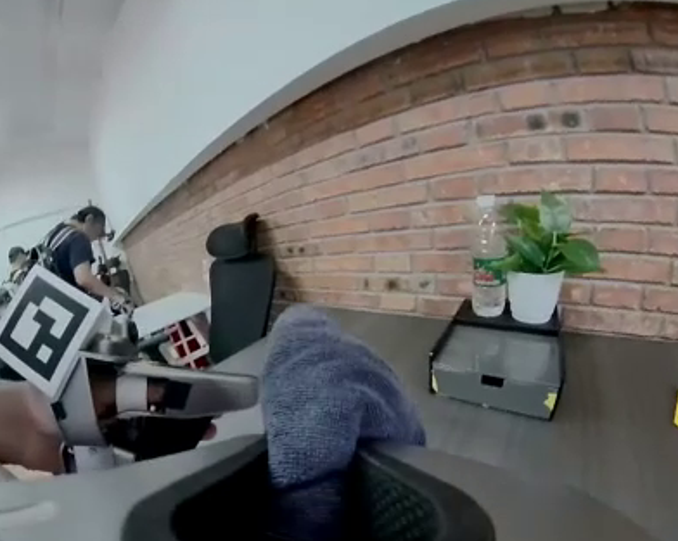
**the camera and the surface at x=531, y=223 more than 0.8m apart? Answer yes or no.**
no

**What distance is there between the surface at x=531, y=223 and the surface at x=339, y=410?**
~0.480m

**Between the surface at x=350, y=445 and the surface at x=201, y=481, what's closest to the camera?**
the surface at x=201, y=481

